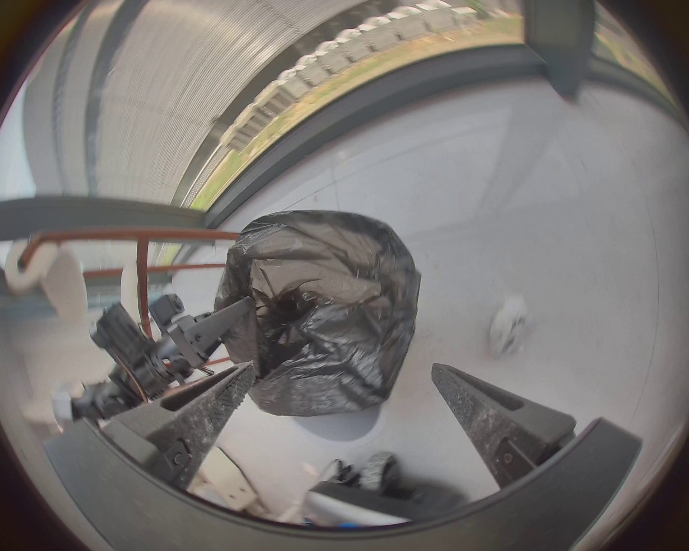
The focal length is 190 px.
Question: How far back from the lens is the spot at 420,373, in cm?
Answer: I'd estimate 37.0 centimeters.

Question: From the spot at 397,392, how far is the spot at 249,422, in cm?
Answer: My estimate is 90.8 centimeters.

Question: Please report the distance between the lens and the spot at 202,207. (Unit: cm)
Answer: I'd estimate 78.0 centimeters.

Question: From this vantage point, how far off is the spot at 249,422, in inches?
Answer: 30.7 inches or so.

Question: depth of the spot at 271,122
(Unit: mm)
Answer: Depth: 450 millimeters.

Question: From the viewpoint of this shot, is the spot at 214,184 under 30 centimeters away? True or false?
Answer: false

